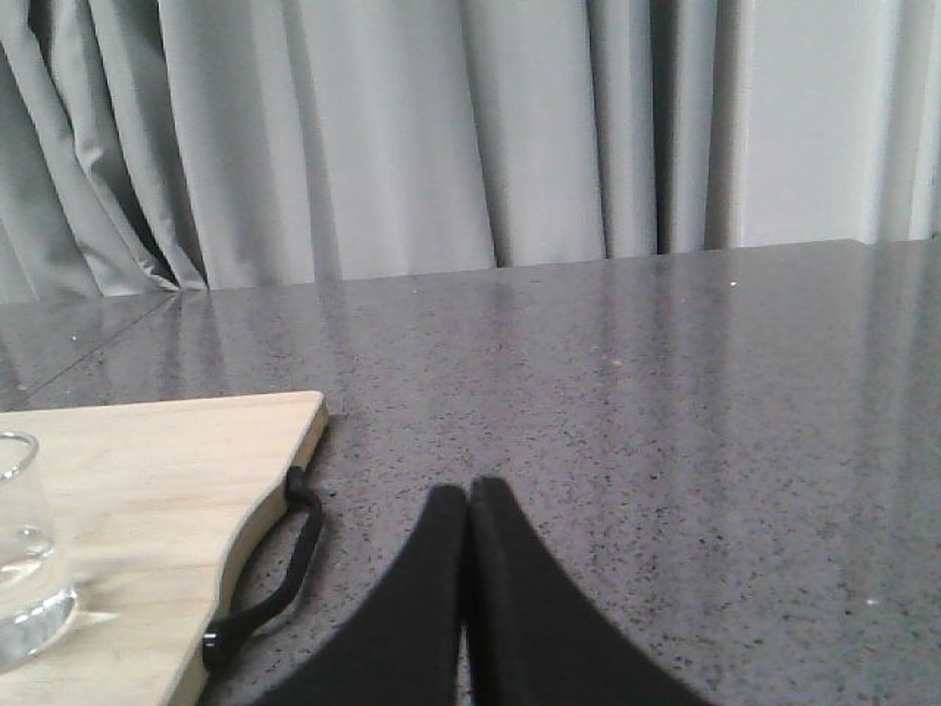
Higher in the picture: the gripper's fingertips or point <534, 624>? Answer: the gripper's fingertips
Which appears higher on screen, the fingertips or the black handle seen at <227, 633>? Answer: the fingertips
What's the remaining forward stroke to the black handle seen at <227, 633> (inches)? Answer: 3.5 in
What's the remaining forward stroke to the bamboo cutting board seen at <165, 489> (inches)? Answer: 7.0 in
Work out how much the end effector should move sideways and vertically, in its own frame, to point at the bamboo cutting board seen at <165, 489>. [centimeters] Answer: 13.4 cm to the left, 10.2 cm down
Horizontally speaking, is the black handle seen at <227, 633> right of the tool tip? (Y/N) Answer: N
